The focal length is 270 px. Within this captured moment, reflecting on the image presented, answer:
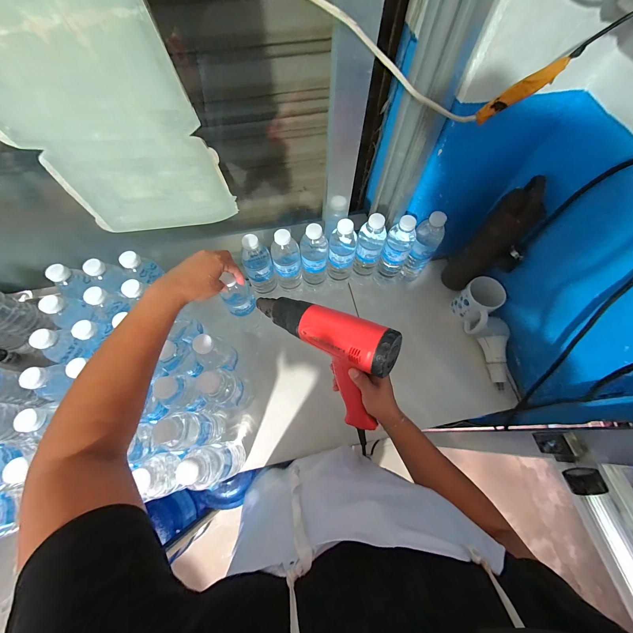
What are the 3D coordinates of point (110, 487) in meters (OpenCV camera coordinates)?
(-0.193, 0.160, 0.250)

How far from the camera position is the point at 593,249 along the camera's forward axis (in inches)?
16.22

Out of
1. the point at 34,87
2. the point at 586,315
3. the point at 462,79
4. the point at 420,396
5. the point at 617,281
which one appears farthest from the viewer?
the point at 420,396

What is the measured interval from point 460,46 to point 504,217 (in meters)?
0.27

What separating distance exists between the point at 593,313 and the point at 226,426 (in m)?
0.69

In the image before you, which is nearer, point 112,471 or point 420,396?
point 112,471

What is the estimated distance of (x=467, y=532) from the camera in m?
0.27

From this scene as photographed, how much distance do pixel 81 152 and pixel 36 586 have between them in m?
0.45

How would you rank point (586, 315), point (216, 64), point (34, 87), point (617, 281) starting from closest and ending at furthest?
point (34, 87) < point (617, 281) < point (586, 315) < point (216, 64)

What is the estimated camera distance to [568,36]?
32.3 cm

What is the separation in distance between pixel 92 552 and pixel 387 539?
222 millimetres

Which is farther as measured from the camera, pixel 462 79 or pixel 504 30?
pixel 462 79

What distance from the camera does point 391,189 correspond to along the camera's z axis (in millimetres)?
573

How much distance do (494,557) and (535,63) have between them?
0.56 m

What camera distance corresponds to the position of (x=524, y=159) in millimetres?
492

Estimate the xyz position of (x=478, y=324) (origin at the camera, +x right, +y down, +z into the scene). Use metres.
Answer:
(0.362, 0.017, 0.596)

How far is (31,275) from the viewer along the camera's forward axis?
0.57 m

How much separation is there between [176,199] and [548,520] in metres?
1.95

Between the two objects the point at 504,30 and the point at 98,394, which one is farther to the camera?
the point at 504,30

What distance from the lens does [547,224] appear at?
1.531ft

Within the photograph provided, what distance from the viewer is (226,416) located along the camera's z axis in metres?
0.57

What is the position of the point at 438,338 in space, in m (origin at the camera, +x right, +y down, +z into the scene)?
(0.290, 0.051, 0.636)

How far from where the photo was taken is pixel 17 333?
0.55 m
